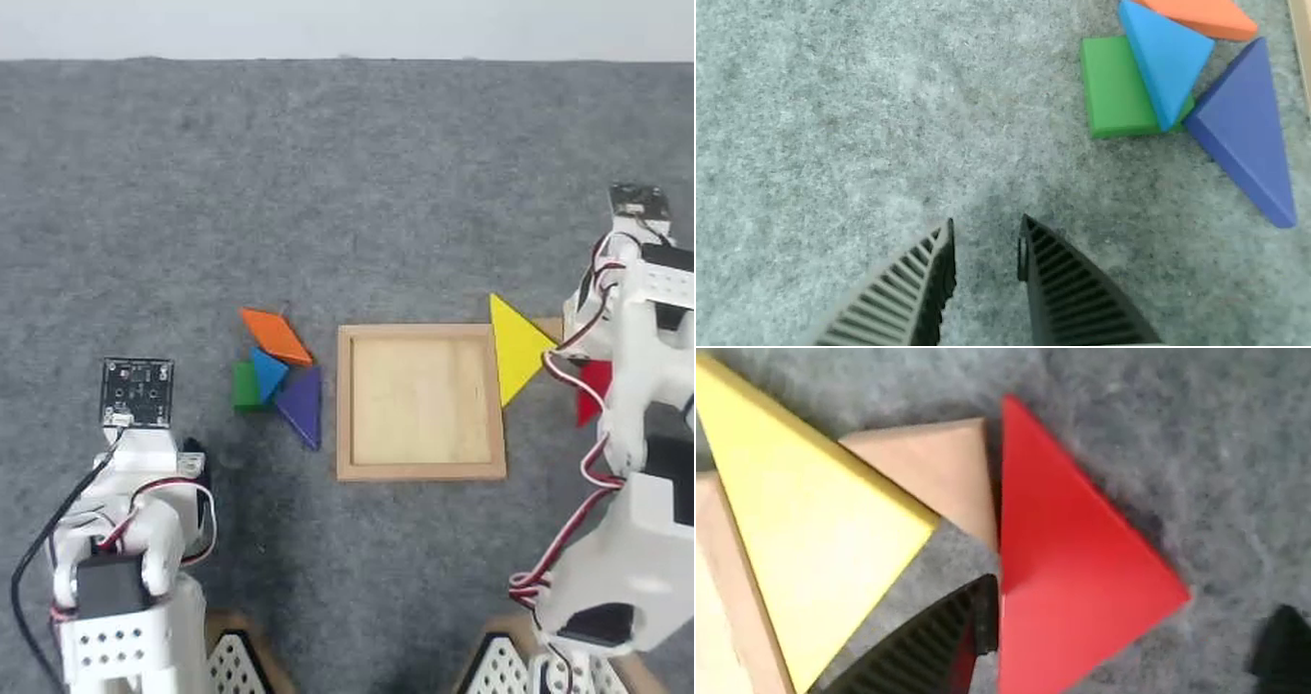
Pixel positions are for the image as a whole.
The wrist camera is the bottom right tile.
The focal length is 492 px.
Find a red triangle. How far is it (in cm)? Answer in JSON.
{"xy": [1067, 577], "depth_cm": 13.1}
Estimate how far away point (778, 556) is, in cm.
13.3
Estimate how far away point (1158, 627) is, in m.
0.14
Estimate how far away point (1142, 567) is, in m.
0.13
